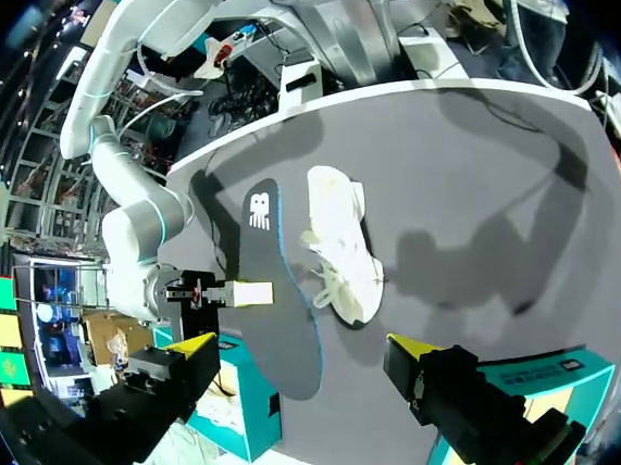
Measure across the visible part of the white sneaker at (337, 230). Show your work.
Real size ≈ 27.1 cm
Edges: (325, 166), (355, 321)
Apparent size = √((355 - 325)² + (321 - 166)²) = 158 px
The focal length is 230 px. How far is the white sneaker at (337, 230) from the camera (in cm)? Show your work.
Distance from the camera = focal length × real size / apparent size = 230 × 27.1 / 158 = 39.4 cm
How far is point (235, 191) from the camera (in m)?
0.621
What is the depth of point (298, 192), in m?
0.524
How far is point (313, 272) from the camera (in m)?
0.489
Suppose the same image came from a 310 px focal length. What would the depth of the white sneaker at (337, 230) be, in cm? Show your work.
Distance from the camera = focal length × real size / apparent size = 310 × 27.1 / 158 = 53.2 cm
